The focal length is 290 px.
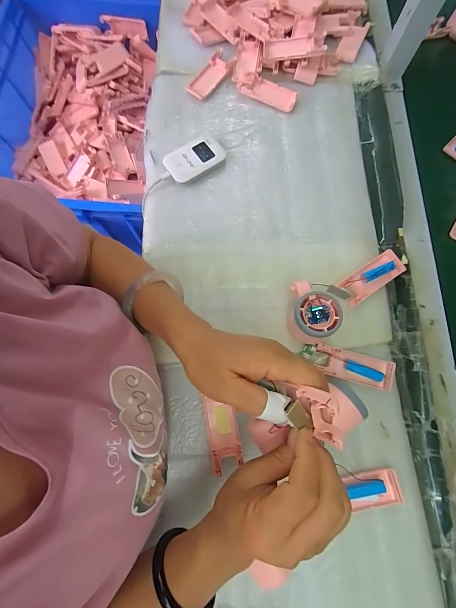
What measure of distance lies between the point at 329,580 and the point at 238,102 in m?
0.705

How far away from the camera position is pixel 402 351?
0.405 meters

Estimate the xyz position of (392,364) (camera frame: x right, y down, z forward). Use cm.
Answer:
(21.9, 8.1, 38.3)

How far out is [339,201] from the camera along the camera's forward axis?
1.505 feet

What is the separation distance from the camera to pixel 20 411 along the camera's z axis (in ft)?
0.616

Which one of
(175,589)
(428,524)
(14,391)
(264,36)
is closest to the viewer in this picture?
(14,391)

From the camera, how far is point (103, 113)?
649 mm

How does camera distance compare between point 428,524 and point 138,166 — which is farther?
point 138,166

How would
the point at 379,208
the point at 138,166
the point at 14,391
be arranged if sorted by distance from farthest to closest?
the point at 138,166, the point at 379,208, the point at 14,391

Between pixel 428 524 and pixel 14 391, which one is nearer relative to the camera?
pixel 14 391

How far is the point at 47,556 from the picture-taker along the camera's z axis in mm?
180

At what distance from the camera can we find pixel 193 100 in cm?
50.6

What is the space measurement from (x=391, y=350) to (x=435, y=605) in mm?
285

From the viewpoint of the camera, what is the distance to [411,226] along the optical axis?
0.460 metres

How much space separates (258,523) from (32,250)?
26.4cm

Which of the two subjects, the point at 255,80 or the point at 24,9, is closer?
the point at 255,80

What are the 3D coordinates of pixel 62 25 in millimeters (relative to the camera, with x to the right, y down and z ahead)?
(-382, -643, 664)

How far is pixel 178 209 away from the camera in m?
0.457

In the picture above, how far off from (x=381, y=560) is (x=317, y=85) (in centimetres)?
72.1

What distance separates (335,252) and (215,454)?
12.82 inches

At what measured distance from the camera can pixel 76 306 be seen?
0.817ft

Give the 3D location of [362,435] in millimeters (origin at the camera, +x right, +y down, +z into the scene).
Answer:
(175, 172, 375)

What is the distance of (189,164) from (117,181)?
0.217 metres
